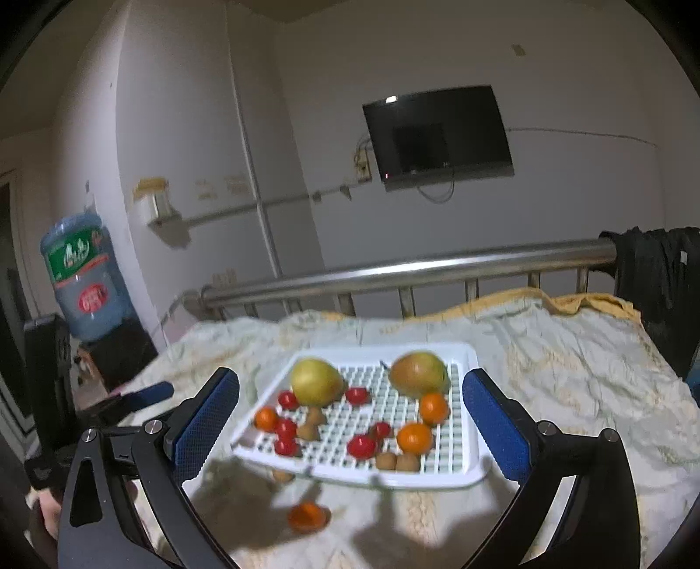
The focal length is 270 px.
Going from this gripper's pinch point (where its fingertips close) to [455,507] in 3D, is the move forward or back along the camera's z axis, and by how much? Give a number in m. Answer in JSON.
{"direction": "forward", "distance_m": 0.060}

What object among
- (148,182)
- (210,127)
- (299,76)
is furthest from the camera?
(299,76)

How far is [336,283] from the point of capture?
0.591 m

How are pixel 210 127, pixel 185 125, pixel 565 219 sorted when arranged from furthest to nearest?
pixel 565 219
pixel 210 127
pixel 185 125

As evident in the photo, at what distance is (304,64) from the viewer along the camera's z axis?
1.250 m

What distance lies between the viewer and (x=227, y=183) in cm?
97.7

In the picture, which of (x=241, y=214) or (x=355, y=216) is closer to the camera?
(x=241, y=214)

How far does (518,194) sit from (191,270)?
162.5cm

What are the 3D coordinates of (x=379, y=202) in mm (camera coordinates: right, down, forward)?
(188, -530, 1515)

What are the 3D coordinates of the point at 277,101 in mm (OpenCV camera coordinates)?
(-432, -1166, 1303)

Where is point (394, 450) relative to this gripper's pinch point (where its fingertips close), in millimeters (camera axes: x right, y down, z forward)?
(54, 149, 146)

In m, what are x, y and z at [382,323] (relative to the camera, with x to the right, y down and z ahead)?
(0.070, 0.063, 0.548)

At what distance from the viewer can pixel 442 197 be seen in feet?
4.563

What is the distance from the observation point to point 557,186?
1.110m

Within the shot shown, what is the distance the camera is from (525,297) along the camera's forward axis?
1.521ft

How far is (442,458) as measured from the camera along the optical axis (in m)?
0.247

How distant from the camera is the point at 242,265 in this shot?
1060 millimetres

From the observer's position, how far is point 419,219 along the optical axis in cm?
148.3

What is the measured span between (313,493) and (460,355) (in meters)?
0.299

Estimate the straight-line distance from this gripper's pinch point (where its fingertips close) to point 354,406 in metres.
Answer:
0.266

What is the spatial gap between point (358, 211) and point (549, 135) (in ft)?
4.239

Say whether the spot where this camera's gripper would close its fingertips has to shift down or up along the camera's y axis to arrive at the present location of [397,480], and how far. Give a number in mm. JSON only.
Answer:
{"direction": "down", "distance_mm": 145}

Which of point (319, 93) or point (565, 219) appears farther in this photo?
point (319, 93)

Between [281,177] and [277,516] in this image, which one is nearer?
[277,516]

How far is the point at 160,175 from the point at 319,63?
4.174 feet

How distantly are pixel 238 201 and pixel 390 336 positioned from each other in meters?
0.905

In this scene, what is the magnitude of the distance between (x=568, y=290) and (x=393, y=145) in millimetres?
1351
